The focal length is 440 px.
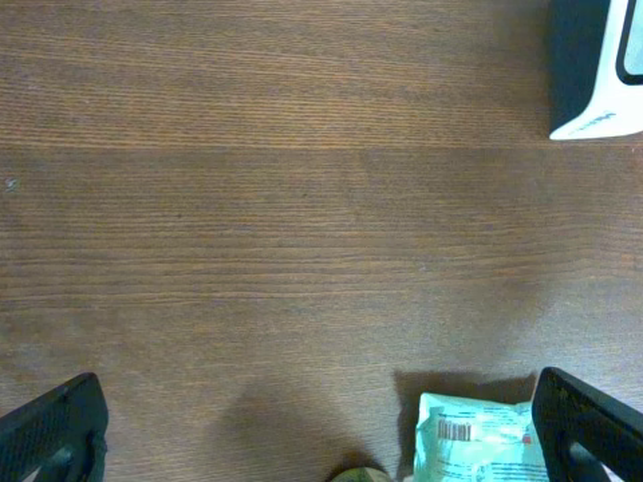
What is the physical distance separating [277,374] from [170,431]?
3.21 inches

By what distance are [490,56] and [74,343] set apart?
14.28 inches

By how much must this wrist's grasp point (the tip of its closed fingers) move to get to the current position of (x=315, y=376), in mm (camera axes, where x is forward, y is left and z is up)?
(217, 4, -64)

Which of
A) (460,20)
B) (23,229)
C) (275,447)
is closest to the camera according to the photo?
(23,229)

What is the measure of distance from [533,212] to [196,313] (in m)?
0.266

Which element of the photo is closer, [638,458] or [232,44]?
[638,458]

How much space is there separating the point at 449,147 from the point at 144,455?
0.308m

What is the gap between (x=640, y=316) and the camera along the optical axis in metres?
0.359

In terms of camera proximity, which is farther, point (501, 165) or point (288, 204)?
point (501, 165)

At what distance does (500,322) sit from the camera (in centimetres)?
33.6

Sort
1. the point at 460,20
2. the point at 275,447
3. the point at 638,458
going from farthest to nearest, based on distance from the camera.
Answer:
the point at 460,20 → the point at 275,447 → the point at 638,458

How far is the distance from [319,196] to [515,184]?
15.5 centimetres

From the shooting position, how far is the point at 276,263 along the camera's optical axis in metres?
0.306

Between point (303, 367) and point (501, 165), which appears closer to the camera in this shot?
point (303, 367)

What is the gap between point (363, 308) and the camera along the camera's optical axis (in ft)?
1.040

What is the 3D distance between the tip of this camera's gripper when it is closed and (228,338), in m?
0.218

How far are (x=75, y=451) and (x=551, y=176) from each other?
358 millimetres

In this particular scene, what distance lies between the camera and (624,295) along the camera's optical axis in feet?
1.167

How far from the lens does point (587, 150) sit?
34.8 cm

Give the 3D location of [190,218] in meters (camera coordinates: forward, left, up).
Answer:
(0.296, 0.089, 0.015)

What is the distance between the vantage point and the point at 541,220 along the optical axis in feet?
1.120

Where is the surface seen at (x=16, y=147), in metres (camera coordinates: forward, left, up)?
(0.277, 0.195, 0.060)

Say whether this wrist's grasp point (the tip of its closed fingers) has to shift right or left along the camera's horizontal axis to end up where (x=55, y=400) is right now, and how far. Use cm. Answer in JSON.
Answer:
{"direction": "left", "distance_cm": 4.8}

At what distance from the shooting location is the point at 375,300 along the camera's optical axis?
31.8cm

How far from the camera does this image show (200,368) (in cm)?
29.8

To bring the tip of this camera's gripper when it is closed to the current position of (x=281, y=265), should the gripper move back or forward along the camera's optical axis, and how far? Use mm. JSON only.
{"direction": "forward", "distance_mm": 211}

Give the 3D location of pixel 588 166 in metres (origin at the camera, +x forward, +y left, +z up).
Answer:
(0.348, -0.216, 0.060)
